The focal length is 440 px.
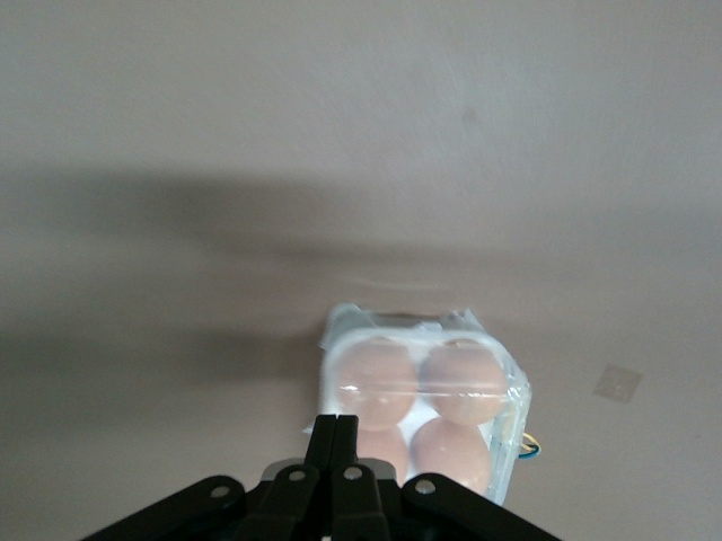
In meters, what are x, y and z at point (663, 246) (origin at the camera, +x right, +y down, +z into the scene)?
(0.182, -0.018, 0.264)

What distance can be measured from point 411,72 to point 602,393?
0.773 ft

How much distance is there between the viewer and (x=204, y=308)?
24.1cm

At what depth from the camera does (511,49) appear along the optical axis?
8.77 inches

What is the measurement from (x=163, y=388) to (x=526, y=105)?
256 mm

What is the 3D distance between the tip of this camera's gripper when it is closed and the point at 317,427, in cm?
2.0

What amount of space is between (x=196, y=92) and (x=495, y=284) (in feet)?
0.625

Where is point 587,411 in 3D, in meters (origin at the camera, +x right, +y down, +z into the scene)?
(0.149, 0.091, 0.290)

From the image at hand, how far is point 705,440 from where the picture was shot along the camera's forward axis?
0.309 metres

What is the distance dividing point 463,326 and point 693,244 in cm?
15.4

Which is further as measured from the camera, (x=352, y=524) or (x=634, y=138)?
(x=634, y=138)

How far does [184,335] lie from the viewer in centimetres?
24.4

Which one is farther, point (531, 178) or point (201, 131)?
point (531, 178)

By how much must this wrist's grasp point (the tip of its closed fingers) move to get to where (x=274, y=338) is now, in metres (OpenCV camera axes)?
(-0.041, -0.026, 0.087)

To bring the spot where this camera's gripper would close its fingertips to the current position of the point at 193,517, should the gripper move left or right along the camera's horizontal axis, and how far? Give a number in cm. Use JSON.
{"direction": "left", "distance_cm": 2.9}

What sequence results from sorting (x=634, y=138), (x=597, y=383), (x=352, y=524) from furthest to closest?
(x=597, y=383)
(x=634, y=138)
(x=352, y=524)

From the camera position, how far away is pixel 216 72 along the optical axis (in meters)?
0.210

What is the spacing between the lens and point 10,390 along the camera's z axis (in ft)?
0.790

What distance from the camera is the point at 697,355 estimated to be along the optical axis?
0.946 feet

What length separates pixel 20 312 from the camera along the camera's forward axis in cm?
23.0

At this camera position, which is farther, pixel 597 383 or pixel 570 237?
pixel 597 383

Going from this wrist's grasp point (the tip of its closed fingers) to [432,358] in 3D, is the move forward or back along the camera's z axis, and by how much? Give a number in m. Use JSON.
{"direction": "forward", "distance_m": 0.058}

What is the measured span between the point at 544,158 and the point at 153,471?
29.4 centimetres

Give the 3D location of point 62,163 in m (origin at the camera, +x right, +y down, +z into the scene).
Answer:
(-0.149, -0.055, 0.213)

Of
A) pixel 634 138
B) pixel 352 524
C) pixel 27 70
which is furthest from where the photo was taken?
pixel 634 138

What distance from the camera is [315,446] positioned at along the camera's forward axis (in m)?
0.135

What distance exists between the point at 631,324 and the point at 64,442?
1.153 feet
